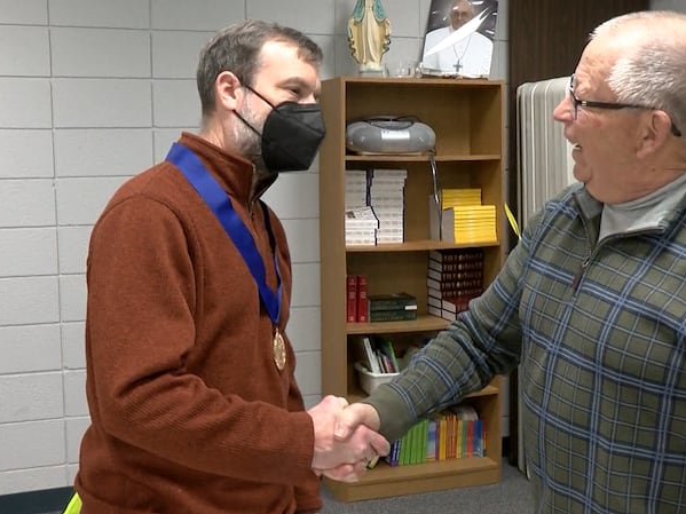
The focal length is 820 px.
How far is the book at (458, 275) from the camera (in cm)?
396.7
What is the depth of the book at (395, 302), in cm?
388.3
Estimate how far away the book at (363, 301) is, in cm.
381.8
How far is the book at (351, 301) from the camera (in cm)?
381.1
